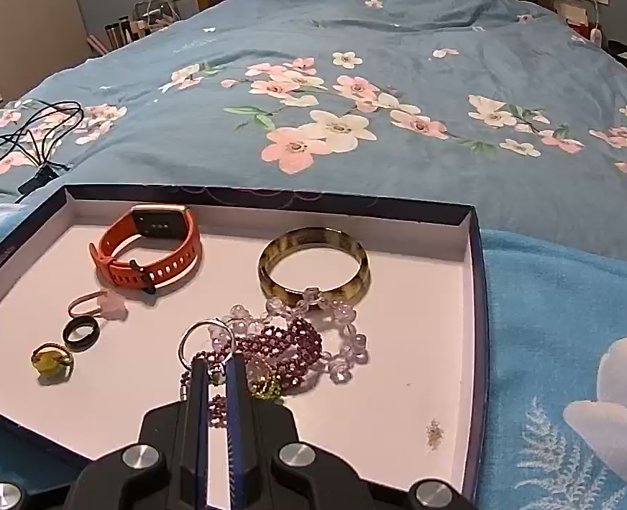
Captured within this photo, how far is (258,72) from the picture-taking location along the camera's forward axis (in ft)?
2.25

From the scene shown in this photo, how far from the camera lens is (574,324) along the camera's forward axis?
0.21m

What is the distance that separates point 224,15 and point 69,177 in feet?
3.98

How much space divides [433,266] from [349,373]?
0.09m

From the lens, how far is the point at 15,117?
87.3 cm

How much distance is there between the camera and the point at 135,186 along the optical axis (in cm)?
29.1

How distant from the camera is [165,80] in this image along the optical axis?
2.789 ft

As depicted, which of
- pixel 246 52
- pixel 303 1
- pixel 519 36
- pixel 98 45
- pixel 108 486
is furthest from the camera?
pixel 98 45

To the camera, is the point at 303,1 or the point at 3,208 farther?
the point at 303,1

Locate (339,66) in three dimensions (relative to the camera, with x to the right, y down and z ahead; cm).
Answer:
(6.1, -34.5, 76.8)

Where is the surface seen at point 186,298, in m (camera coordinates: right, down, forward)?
(-0.071, 0.025, 0.239)

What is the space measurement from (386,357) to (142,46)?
1399mm

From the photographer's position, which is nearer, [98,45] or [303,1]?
[303,1]

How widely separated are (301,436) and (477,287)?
107mm

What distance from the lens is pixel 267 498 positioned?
0.235 ft

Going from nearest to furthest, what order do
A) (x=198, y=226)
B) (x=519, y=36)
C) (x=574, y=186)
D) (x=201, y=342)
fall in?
(x=201, y=342) < (x=198, y=226) < (x=574, y=186) < (x=519, y=36)

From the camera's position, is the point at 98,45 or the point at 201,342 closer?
the point at 201,342

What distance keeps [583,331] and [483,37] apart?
1.10 meters

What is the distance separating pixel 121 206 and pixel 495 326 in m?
0.26

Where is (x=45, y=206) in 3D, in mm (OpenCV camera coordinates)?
(-198, -38, 286)

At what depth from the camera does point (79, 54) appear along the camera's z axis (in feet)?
7.82

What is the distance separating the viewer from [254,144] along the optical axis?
1.632 feet

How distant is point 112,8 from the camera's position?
2.26 m
